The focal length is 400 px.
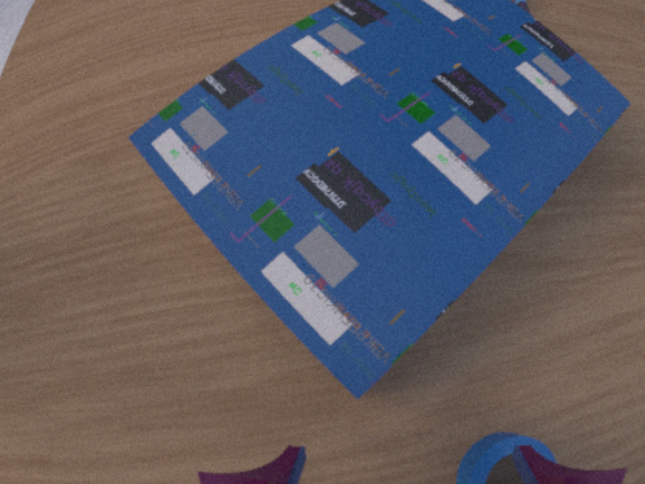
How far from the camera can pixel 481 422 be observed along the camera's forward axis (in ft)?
0.567

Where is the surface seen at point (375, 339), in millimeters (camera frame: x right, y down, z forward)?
(21, 39, 156)

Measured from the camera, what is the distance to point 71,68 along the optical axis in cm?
25.8

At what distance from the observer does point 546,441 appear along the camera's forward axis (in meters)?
0.167

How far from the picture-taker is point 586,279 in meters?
0.195

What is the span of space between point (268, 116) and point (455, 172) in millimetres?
94

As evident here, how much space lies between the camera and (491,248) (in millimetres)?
167

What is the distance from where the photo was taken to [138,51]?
0.257 meters

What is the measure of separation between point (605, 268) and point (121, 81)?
339 mm

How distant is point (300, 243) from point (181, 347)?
0.270 feet

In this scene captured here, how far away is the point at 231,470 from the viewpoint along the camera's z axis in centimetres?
16.9

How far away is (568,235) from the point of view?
204 millimetres

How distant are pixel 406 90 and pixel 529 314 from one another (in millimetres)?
135

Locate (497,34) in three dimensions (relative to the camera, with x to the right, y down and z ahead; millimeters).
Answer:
(102, -133, 213)
